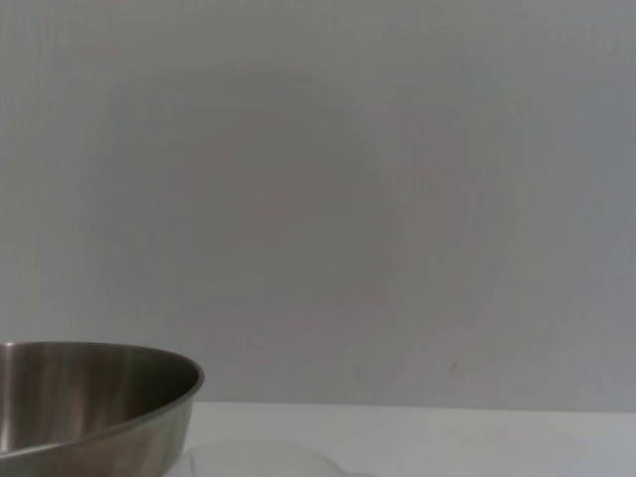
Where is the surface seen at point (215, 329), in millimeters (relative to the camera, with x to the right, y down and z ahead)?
(-102, 84, 563)

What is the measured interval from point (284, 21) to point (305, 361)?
306mm

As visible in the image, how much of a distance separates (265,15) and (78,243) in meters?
0.269

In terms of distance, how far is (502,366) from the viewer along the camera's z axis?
1.804 ft

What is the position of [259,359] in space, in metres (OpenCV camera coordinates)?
(-0.061, 0.112, 0.564)

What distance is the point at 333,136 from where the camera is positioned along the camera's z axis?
536mm

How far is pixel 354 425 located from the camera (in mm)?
514

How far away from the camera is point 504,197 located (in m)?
0.533

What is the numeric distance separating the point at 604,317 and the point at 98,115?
48.7 cm

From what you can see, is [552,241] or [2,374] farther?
[552,241]

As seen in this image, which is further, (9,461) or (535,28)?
(535,28)

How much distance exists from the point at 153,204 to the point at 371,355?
0.244 m

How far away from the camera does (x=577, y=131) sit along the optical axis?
0.523 m

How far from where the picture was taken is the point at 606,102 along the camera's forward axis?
0.519 meters

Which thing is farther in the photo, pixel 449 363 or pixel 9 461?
pixel 449 363

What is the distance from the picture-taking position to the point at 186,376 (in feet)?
1.069

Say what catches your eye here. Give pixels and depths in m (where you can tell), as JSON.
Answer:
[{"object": "cup", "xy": [256, 460]}, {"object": "grey wall", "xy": [397, 199], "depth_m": 0.538}]

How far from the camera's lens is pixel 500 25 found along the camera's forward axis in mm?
517
